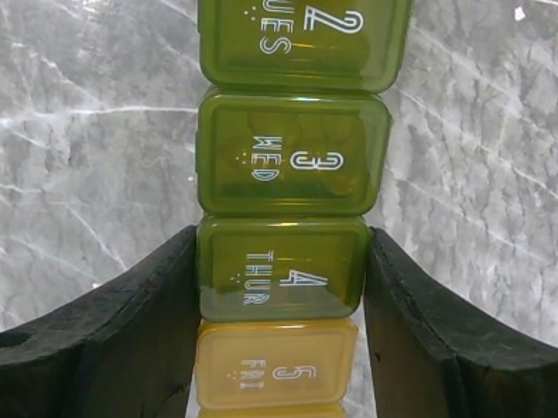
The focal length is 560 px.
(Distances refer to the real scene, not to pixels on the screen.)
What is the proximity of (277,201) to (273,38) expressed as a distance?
36 millimetres

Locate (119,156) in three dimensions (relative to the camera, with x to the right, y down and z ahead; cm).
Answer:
(-7.4, -2.5, 26.0)

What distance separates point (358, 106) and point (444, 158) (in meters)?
0.170

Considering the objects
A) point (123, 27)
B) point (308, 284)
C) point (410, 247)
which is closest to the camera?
point (308, 284)

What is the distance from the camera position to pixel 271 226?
0.127 metres

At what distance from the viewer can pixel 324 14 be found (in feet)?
0.356

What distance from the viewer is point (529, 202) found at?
28.3 centimetres

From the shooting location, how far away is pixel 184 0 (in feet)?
0.816

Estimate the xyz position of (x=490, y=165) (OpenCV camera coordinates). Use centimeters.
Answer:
(10.8, -2.2, 27.7)

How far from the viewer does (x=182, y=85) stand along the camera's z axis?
256mm

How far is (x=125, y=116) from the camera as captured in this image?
0.257m

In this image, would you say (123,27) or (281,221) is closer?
(281,221)

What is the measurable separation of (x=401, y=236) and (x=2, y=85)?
7.90 inches

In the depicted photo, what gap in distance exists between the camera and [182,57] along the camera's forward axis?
0.254 metres

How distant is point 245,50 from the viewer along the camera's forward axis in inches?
4.35

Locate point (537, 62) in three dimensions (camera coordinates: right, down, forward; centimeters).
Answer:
(13.0, -7.3, 26.8)

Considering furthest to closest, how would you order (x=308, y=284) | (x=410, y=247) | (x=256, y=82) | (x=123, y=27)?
1. (x=410, y=247)
2. (x=123, y=27)
3. (x=308, y=284)
4. (x=256, y=82)

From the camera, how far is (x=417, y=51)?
0.860 feet

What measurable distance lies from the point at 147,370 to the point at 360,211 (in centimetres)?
6.0

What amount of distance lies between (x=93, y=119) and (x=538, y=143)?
21.9 centimetres

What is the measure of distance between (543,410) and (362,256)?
0.091 meters

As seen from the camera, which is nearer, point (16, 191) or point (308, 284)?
point (308, 284)
